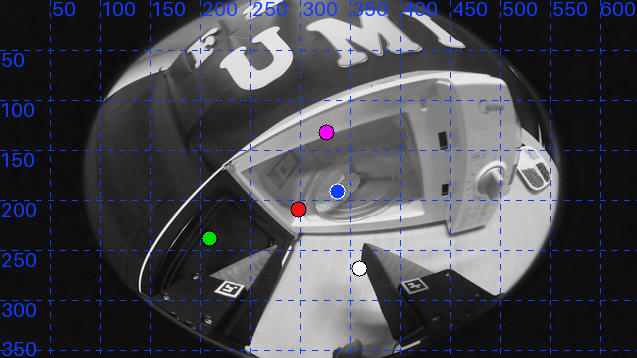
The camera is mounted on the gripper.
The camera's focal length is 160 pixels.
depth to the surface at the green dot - 0.181 m.
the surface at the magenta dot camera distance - 0.160 m.
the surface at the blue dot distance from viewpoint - 0.315 m.
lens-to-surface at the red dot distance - 0.346 m.
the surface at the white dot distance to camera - 0.218 m.
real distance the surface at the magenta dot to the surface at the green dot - 0.231 m.
